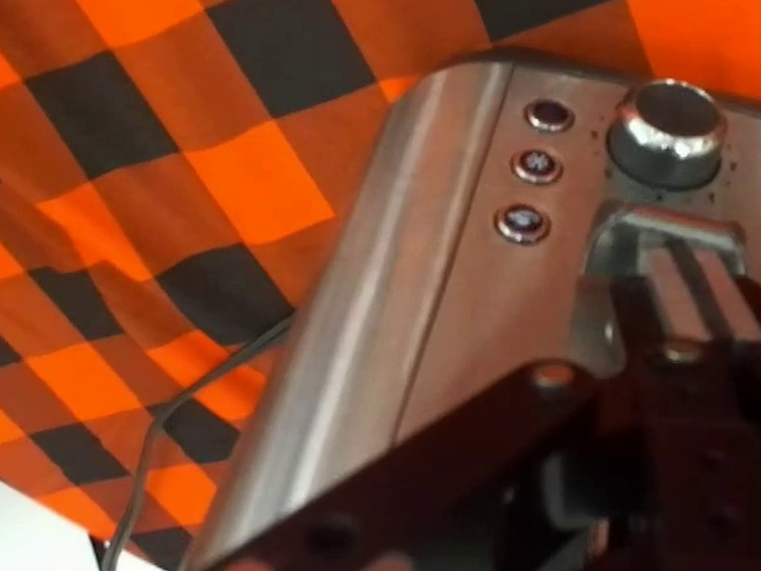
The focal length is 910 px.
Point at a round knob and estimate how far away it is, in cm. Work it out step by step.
Pixel: (668, 132)
Endpoints: (619, 111), (720, 161)
Apparent span = √((720 - 619)² + (161 - 111)²) = 113 px
True span ≈ 2.6 cm
Depth = focal length · true span / apparent span = 910 · 2.6 / 113 = 20.9 cm
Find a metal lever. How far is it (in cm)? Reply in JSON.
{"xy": [677, 226], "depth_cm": 18.5}
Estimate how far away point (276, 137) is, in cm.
30.8
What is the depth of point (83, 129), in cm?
31.8
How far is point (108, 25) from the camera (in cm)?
29.3
